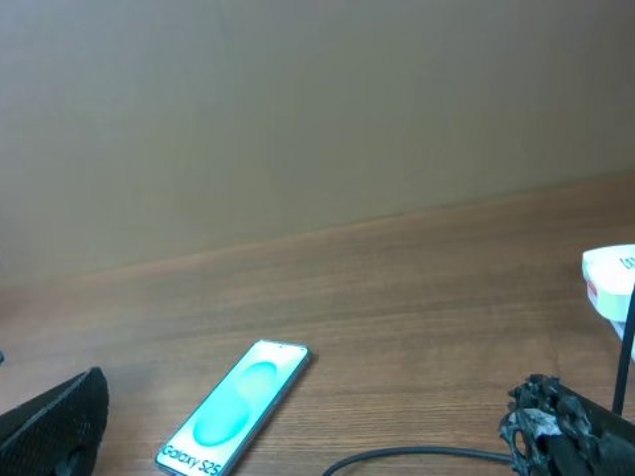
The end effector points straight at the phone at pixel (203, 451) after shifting nine centimetres left and twenty-one centimetres down.
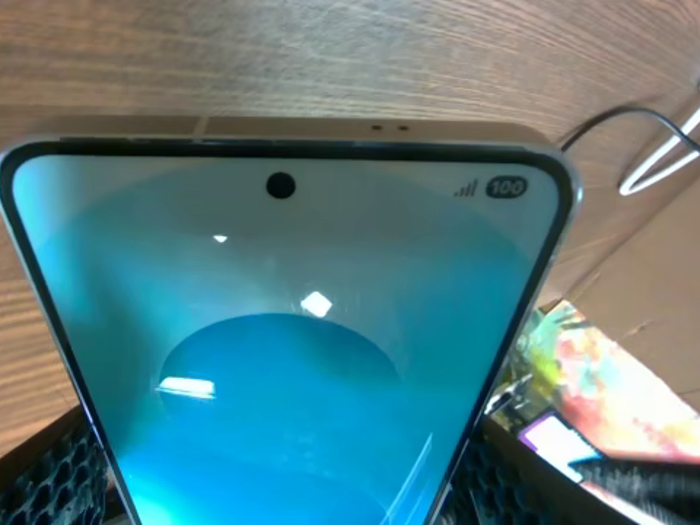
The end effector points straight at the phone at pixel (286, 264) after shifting zero centimetres right and four centimetres up.
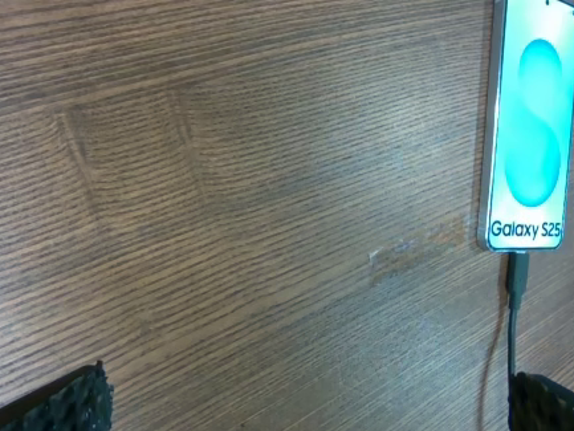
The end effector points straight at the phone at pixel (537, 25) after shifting twelve centimetres right and eight centimetres up.
